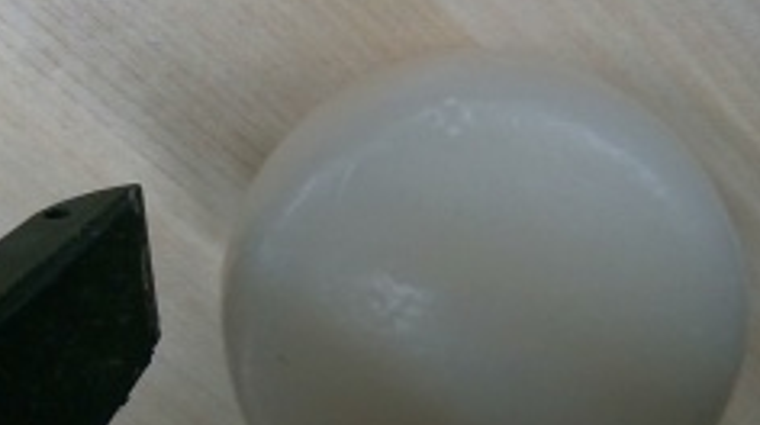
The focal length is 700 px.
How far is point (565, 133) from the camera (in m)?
0.073
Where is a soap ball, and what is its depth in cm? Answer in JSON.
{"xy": [484, 268], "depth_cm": 7.5}
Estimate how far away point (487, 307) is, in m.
0.076
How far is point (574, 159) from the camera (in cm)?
7.4
